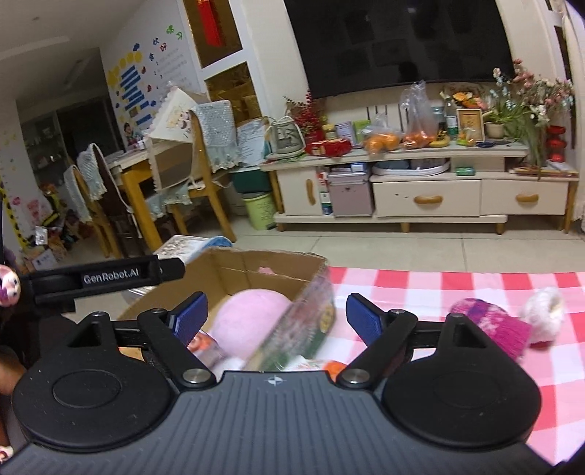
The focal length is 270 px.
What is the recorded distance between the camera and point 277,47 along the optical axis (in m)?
1.279

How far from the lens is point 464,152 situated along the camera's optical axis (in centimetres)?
94.0

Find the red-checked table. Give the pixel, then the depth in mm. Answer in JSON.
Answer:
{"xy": [456, 288], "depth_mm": 356}

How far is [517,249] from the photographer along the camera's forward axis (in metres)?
0.886

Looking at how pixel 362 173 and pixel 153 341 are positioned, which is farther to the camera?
pixel 362 173

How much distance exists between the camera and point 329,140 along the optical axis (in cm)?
133.7

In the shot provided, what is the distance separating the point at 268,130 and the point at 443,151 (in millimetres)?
941

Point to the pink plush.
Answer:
(249, 322)

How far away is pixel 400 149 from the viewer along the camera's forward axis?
3.634 ft

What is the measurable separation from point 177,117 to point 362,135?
945mm

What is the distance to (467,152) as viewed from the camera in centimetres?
93.4

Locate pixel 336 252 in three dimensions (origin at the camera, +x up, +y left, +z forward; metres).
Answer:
(-0.035, -0.244, 1.304)

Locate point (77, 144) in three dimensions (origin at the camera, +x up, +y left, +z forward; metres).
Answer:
(1.414, 2.941, 2.800)

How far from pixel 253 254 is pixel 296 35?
4.503 feet

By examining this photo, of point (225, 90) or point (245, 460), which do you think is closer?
point (245, 460)

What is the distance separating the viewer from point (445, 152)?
3.206ft

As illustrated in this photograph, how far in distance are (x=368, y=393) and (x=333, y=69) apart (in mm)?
1472

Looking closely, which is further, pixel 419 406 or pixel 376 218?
pixel 376 218

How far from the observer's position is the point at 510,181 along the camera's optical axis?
2.855 ft
